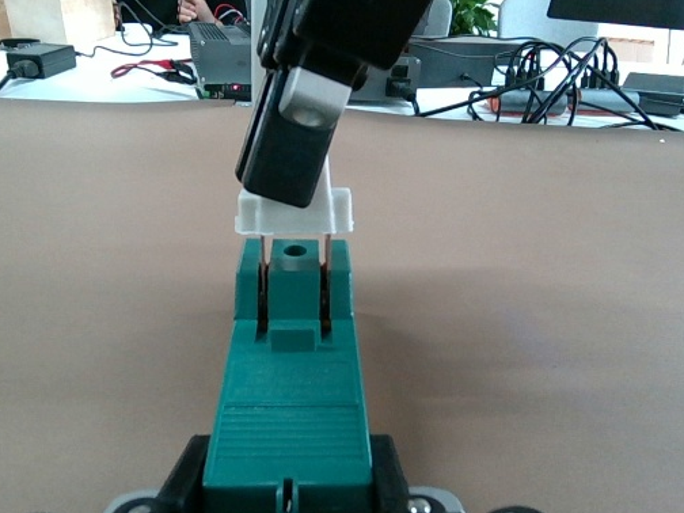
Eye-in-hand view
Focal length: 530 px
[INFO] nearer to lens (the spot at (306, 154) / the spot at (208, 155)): spot at (306, 154)
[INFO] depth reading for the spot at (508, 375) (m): 0.213
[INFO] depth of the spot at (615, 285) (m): 0.285
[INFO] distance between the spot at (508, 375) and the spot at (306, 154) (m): 0.122
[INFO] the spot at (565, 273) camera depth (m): 0.293
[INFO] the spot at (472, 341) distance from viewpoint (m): 0.232
